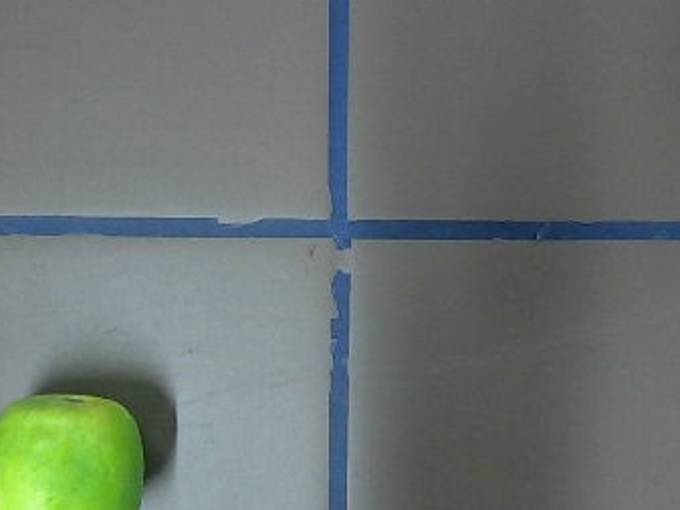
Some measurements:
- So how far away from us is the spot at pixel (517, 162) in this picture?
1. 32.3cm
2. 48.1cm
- 2
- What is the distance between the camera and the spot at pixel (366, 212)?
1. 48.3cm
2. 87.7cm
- 1
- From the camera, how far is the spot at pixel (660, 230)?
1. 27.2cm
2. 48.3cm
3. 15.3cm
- 2
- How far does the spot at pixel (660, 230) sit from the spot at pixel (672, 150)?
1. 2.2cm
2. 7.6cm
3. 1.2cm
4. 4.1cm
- 4
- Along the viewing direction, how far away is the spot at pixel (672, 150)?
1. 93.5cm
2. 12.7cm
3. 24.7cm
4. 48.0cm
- 4
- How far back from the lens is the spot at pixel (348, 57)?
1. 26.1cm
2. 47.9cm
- 2
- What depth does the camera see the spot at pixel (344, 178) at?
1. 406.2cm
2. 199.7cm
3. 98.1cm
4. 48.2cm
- 4
